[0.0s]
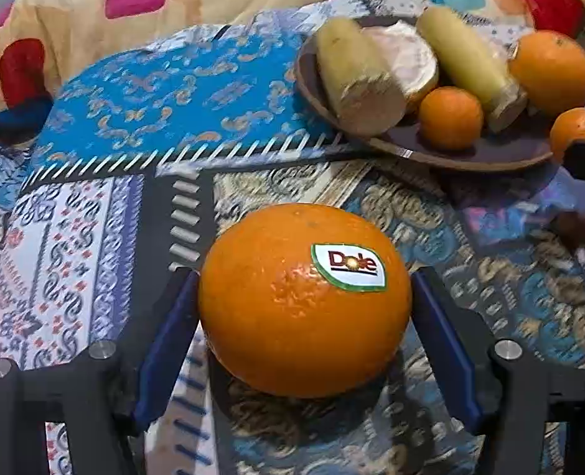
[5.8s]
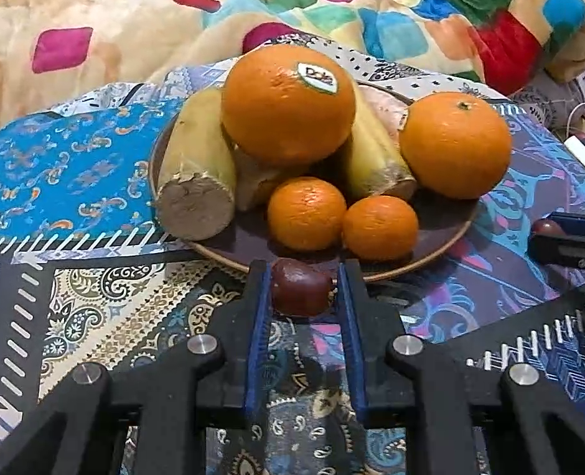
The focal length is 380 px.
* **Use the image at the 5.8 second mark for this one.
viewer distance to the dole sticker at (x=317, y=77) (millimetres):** 155
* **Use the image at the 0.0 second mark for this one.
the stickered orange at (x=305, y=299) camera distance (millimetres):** 92
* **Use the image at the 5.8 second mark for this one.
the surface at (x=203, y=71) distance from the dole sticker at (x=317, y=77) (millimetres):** 294
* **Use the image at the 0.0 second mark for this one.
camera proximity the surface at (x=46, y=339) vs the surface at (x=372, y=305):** surface at (x=372, y=305)
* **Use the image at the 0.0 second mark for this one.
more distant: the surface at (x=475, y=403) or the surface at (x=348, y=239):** surface at (x=348, y=239)
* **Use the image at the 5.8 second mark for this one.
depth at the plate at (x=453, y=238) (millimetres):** 171
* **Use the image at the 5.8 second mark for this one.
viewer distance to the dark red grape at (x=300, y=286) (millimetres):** 122
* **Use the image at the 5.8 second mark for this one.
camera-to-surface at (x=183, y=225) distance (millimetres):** 160
